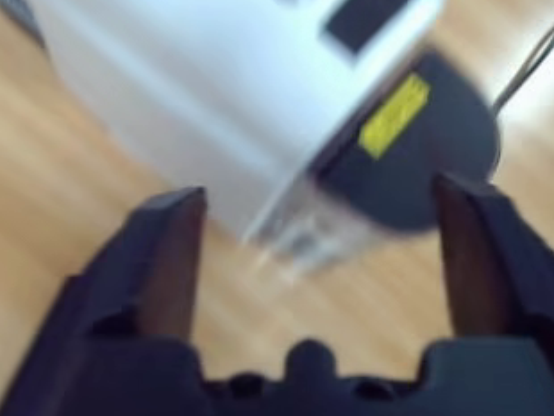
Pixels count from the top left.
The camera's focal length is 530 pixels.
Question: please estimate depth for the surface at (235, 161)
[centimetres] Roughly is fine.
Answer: 27

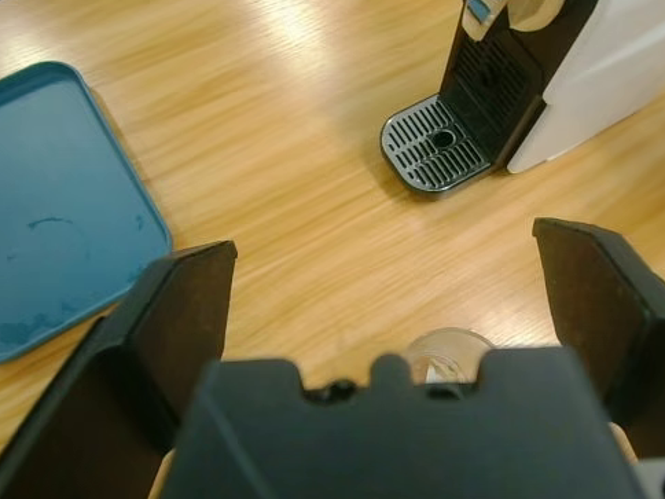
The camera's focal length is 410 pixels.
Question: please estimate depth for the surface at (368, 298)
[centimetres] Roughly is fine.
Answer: 33

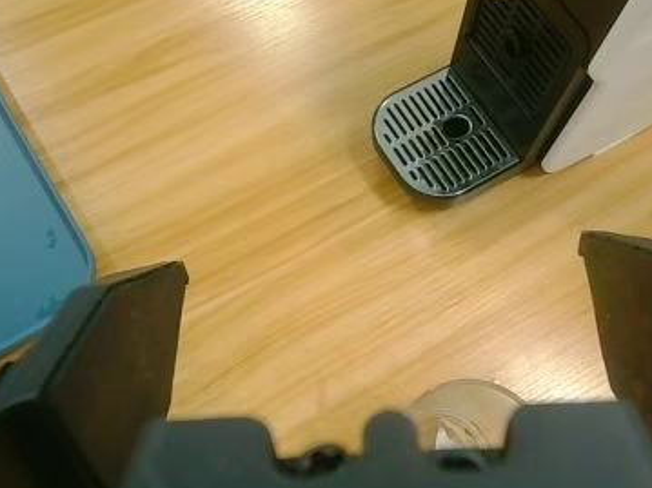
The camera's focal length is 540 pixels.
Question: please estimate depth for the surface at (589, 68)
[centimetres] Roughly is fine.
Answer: 26

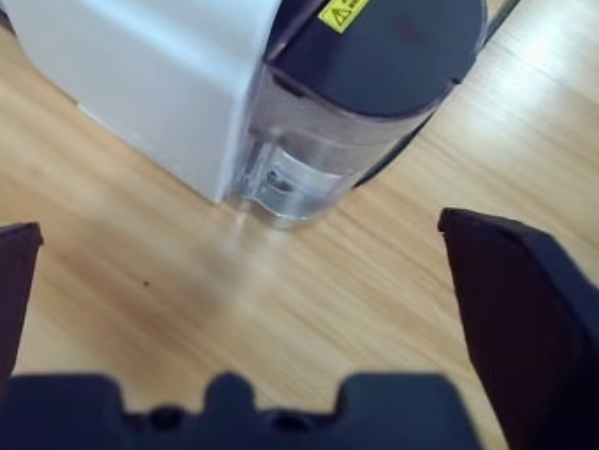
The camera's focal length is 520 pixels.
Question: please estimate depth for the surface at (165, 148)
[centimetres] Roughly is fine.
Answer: 33

